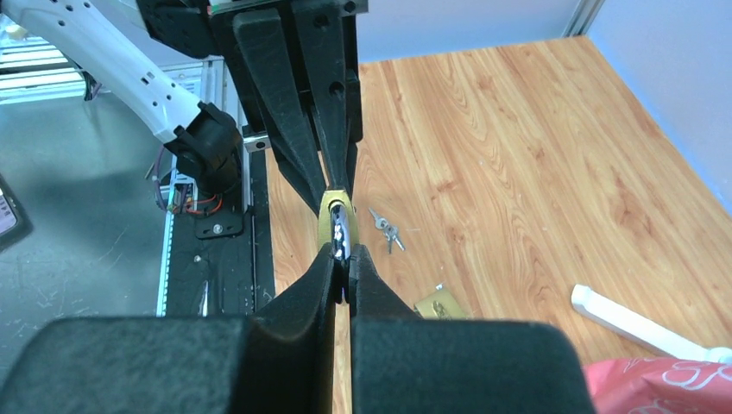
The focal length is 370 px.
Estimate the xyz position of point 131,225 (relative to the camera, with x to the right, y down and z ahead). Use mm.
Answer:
(-351, 32, 560)

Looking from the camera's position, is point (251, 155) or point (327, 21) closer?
point (327, 21)

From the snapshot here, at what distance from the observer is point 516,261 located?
20.96 inches

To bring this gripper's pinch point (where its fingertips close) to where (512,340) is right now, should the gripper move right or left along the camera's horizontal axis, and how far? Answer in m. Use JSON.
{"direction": "right", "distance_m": 0.019}

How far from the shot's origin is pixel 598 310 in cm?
47.5

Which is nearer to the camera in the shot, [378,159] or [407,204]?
[407,204]

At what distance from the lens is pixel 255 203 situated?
58.5 centimetres

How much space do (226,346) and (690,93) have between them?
82.3cm

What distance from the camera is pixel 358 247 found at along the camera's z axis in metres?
0.138

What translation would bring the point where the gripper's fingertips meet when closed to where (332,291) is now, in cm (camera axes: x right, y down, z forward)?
(-0.2, 0.3, -5.5)

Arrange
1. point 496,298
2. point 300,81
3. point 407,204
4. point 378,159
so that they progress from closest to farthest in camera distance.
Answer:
point 300,81
point 496,298
point 407,204
point 378,159

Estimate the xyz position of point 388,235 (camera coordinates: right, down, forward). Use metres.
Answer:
(0.039, 0.046, 0.552)

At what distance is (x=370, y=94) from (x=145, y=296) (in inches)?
19.66

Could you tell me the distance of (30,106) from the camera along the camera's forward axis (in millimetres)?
686

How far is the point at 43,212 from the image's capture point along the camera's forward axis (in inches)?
22.44

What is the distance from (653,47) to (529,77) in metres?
0.207

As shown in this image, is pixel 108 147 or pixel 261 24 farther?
pixel 108 147

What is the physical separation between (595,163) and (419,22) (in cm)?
42.5

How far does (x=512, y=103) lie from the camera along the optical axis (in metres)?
0.693

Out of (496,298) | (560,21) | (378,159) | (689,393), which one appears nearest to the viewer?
(689,393)

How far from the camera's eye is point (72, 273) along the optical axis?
519 millimetres

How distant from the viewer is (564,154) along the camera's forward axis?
63.1cm

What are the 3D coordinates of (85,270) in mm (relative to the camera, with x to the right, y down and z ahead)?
(-394, 93, 522)

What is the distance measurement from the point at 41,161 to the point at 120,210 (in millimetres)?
191

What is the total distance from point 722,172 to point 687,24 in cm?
24.5

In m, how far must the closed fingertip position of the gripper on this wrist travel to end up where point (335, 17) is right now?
0.111

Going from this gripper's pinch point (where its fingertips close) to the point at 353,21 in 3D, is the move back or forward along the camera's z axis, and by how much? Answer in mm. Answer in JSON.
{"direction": "forward", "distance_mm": 47}
